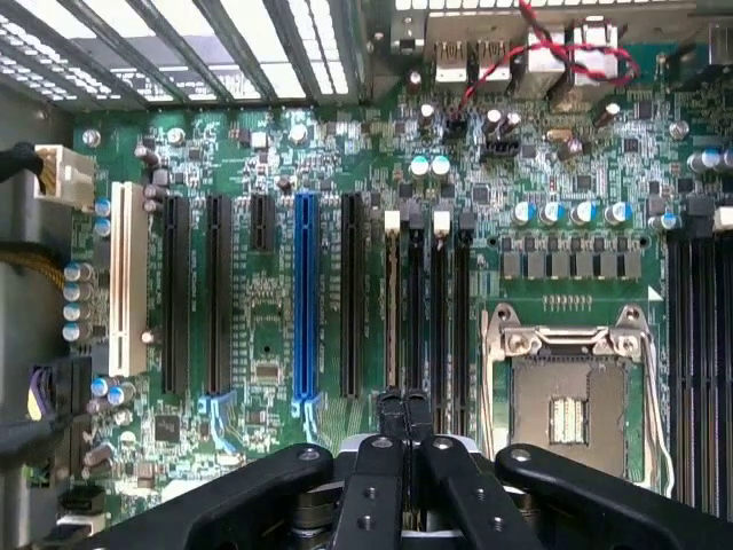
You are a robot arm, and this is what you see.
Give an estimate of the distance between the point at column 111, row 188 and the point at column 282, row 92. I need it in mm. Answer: 94
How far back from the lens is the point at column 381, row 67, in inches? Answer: 7.8
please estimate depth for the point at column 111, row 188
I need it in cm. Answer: 21.2
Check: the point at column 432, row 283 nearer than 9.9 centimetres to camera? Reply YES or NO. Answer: NO
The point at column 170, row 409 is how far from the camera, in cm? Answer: 21.0
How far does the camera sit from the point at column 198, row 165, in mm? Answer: 211
